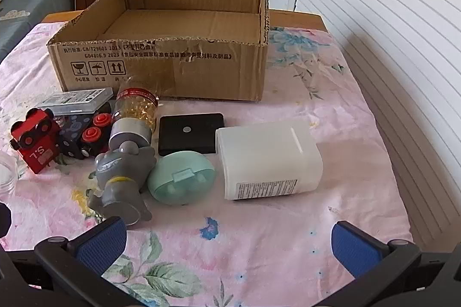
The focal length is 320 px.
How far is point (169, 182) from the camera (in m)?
0.261
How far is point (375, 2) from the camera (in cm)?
50.2
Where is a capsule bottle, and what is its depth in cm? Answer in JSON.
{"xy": [135, 115], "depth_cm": 28.7}
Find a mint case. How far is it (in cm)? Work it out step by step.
Pixel: (180, 177)
Edges: (148, 189), (214, 167)
Size in pixels = sqrt((214 - 148)^2 + (189 - 167)^2) = 70 px
True size: about 5.9 cm
Distance from the camera = focal length * true size / size in pixels = 320 * 5.9 / 70 = 27.0 cm
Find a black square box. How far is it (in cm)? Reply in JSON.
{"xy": [191, 132], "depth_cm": 31.9}
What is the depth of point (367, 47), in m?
0.560
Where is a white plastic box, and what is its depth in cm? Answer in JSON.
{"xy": [269, 162], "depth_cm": 25.8}
